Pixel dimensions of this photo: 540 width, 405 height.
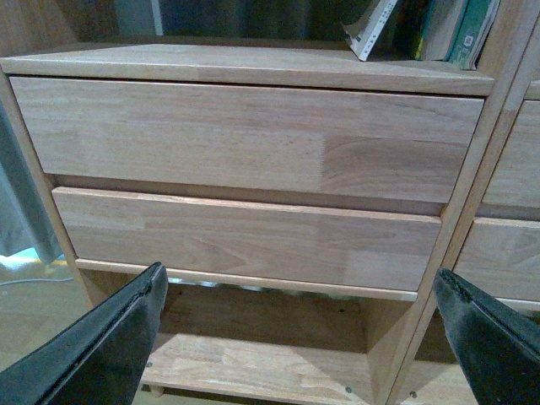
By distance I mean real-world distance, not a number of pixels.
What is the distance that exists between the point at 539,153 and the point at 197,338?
784mm

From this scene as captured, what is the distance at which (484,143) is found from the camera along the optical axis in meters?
0.380

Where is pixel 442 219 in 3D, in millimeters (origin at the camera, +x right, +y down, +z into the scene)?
(228, 17, 441)

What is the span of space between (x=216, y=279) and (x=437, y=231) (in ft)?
1.106

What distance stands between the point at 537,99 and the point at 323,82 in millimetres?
226

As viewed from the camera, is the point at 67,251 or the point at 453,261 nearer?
the point at 453,261

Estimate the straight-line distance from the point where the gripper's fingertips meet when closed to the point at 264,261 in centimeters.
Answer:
41.7

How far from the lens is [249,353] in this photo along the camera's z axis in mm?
816

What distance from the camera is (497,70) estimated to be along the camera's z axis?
34.5 cm

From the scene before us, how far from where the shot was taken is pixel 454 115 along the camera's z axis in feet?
1.202

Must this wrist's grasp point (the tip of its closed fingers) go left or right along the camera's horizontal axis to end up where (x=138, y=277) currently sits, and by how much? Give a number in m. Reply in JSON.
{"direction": "left", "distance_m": 0.044}

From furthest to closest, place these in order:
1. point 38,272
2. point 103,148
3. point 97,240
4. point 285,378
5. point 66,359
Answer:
point 38,272 > point 285,378 > point 97,240 > point 103,148 > point 66,359

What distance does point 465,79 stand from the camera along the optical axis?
349 mm

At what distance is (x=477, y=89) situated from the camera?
0.351m

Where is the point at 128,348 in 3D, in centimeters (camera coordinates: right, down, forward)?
(-3.4, 3.3, 7.9)

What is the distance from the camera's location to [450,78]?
351 millimetres

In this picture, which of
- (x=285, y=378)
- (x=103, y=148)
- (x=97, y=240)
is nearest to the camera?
(x=103, y=148)

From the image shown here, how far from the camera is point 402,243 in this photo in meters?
0.467

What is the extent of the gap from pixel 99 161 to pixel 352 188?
1.118 ft

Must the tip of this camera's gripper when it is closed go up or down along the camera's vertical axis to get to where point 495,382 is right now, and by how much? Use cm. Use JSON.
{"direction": "down", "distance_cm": 2.0}

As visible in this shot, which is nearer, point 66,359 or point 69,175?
point 66,359

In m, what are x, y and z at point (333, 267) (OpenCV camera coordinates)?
(0.096, 0.091, 0.505)

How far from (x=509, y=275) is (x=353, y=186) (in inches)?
10.75

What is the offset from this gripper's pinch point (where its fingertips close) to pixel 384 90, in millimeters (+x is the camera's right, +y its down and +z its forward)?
(116, -148, 262)

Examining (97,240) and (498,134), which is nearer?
(498,134)

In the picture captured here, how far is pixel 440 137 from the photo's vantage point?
0.381 meters

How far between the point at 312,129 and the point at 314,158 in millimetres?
37
